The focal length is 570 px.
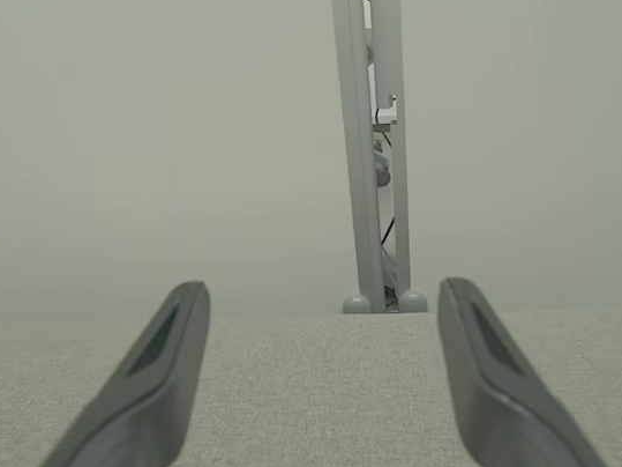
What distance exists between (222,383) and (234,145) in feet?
1.300

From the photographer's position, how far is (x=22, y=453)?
0.332m

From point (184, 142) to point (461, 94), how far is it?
343 millimetres

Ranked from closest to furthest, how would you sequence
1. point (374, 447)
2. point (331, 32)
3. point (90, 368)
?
point (374, 447)
point (90, 368)
point (331, 32)

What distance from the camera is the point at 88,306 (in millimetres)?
820

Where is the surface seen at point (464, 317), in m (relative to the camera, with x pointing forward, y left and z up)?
(0.092, -0.025, -0.014)

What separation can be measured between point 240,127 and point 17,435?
0.448 meters

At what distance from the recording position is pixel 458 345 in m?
0.090

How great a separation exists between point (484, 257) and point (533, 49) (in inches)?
10.13

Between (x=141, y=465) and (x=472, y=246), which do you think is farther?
(x=472, y=246)

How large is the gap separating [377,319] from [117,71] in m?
0.455

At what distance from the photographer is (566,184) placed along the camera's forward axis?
68.1 centimetres

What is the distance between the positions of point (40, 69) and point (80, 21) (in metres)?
0.082

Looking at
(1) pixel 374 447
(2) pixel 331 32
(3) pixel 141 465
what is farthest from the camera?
(2) pixel 331 32

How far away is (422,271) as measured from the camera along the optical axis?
75.5 centimetres

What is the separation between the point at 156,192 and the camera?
0.748m

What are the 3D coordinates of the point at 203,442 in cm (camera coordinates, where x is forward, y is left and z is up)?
(32.4, 6.2, -12.0)

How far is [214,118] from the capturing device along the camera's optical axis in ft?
2.315

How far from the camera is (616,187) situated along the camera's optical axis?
2.208 feet

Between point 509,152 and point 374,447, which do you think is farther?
point 509,152

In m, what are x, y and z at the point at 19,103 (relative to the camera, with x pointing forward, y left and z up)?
(0.725, 0.371, 0.165)

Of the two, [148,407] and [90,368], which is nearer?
[148,407]

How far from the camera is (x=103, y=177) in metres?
0.749
